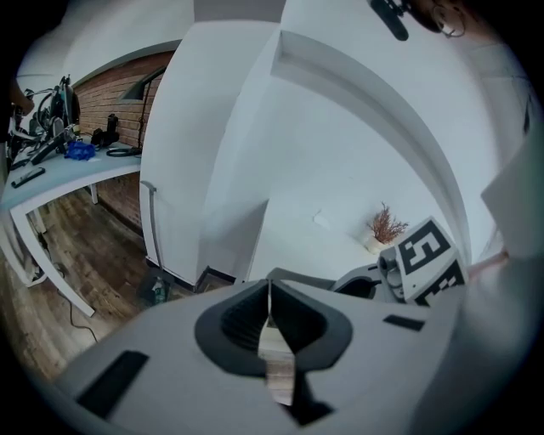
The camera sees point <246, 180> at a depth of 61.5 cm.
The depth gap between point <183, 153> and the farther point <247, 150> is 15.4 cm.
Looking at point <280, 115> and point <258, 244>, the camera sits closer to point <258, 244>.
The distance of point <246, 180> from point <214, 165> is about 21.1 cm.
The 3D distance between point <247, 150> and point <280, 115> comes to 22.1 cm.
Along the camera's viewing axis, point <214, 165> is 42.1 cm out.
